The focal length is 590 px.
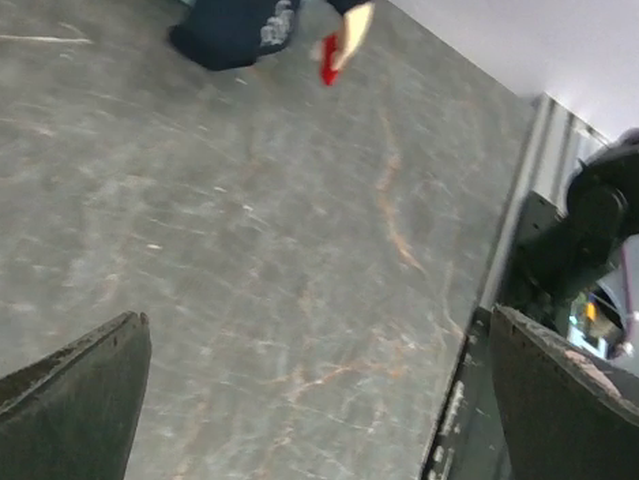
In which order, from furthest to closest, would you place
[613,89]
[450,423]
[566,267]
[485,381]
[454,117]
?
[613,89] → [454,117] → [566,267] → [485,381] → [450,423]

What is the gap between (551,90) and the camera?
28.98 inches

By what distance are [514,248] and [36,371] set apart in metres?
0.49

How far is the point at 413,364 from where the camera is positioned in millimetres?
420

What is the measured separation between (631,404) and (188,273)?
325 millimetres

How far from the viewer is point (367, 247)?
464 mm

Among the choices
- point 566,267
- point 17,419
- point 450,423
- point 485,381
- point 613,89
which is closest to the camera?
point 17,419

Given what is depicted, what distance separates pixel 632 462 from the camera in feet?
0.26

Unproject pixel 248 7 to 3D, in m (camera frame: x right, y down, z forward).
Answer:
(-0.044, -0.144, 0.368)

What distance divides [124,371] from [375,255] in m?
0.35

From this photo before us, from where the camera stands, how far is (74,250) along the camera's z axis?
0.36 m

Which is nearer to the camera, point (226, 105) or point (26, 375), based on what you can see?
point (26, 375)

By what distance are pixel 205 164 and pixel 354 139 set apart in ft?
0.50

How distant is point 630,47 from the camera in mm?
669

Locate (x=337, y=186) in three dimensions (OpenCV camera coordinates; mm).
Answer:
(15, -44, 488)

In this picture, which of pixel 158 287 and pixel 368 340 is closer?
pixel 158 287

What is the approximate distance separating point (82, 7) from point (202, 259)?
0.24 metres

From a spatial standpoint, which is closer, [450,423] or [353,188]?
[450,423]

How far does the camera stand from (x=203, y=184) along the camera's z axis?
1.401 feet

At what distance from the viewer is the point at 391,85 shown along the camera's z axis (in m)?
0.60

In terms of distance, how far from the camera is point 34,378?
10.0cm

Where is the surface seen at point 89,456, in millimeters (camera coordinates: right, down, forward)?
(-43, 40, 109)
